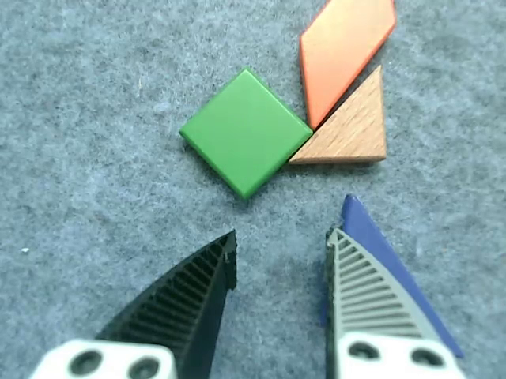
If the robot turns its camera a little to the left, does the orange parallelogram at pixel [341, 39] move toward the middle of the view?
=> no
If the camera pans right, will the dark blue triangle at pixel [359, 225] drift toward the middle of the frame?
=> yes
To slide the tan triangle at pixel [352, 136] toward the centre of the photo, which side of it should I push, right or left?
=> right
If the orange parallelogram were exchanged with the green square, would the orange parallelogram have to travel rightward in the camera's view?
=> no
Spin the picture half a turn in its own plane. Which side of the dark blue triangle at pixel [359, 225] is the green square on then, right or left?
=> right
